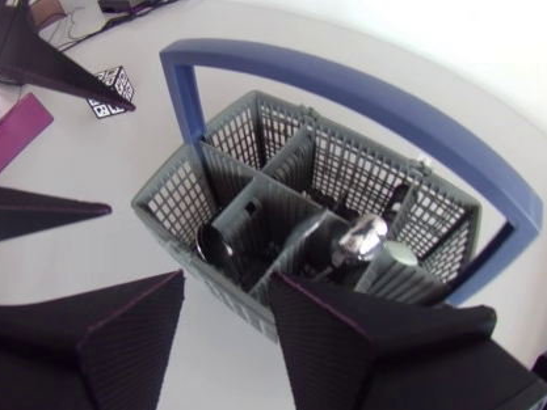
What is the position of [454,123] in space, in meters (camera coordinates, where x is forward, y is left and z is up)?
(0.091, -0.067, 0.028)

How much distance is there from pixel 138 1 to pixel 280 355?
0.973 metres

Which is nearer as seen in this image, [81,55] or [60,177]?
[60,177]

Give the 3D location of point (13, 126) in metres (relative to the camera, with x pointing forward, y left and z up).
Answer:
(0.462, 0.573, 0.179)

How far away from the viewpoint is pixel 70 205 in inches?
4.93

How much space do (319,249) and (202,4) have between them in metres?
0.777

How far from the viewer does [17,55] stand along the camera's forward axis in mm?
79

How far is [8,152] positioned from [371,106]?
65.1 cm

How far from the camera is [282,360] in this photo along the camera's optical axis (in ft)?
0.801

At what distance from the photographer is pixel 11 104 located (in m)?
0.519

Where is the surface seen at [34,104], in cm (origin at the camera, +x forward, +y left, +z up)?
(49.6, 54.1, 23.7)

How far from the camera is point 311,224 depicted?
0.191 meters

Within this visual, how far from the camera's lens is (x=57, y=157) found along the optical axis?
395 mm

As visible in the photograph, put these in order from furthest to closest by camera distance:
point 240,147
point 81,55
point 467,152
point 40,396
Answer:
1. point 81,55
2. point 240,147
3. point 467,152
4. point 40,396

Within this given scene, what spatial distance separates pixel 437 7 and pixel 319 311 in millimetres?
582

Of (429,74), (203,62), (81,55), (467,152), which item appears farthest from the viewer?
(81,55)

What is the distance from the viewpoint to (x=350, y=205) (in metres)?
0.282

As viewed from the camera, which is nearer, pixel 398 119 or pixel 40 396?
pixel 40 396

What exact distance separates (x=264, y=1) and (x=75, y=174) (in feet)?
1.967

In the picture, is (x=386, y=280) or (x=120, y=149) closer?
(x=386, y=280)

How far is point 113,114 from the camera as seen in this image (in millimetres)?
432

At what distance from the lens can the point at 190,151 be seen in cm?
22.9

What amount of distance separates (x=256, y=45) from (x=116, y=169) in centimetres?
32.8
